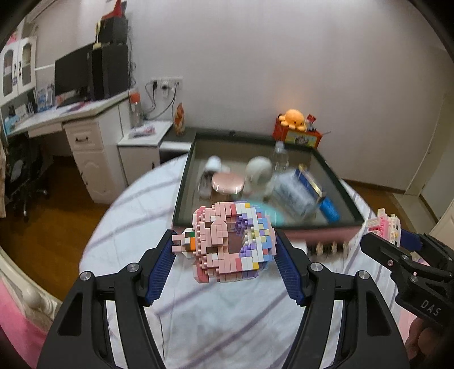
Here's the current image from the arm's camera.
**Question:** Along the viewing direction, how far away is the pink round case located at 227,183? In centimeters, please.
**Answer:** 23.8 cm

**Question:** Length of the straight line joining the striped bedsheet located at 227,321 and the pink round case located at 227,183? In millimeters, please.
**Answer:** 174 mm

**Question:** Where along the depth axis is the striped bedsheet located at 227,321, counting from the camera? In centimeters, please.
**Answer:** 14.8 cm

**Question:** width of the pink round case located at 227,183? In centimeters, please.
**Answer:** 4.5 cm

